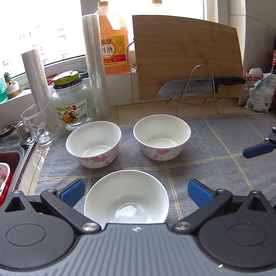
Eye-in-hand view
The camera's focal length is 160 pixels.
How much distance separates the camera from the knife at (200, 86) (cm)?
Approx. 39.9 cm.
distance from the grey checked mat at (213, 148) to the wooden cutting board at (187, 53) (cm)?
Approx. 26.7 cm.
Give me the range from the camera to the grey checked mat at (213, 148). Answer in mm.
Approx. 323 mm.
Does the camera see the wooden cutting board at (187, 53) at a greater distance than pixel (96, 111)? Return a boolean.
False
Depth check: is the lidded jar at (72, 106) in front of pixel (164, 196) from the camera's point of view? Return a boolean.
False
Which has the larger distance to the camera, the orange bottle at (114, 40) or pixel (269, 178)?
The orange bottle at (114, 40).
